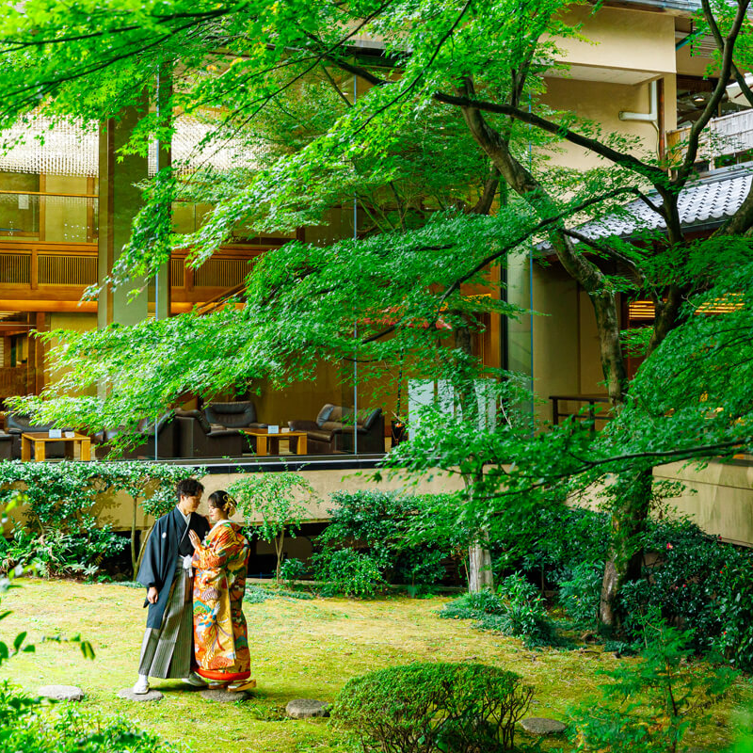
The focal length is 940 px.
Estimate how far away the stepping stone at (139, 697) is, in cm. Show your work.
Edges: (116, 693), (163, 696)
Actual span ~ 32.4 cm
Span in pixels = sqrt((163 - 116)**2 + (696 - 693)**2) = 47 px
Distance = focal length * actual span / span in pixels = 940 * 32.4 / 47 = 648.0 cm
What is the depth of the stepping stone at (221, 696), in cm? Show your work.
Edges: (200, 695), (249, 695)
Actual span ~ 34.5 cm
Span in pixels = 249 - 200 = 49 px
Distance = focal length * actual span / span in pixels = 940 * 34.5 / 49 = 661.8 cm
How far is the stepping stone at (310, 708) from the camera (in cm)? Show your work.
Edges: (285, 708), (329, 708)
Actual span ~ 30.3 cm
Span in pixels = 329 - 285 = 44 px
Distance = focal length * actual span / span in pixels = 940 * 30.3 / 44 = 647.3 cm
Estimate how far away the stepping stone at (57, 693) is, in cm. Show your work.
Edges: (36, 692), (84, 694)
Actual span ~ 31.9 cm
Span in pixels = sqrt((84 - 36)**2 + (694 - 692)**2) = 48 px
Distance = focal length * actual span / span in pixels = 940 * 31.9 / 48 = 624.7 cm
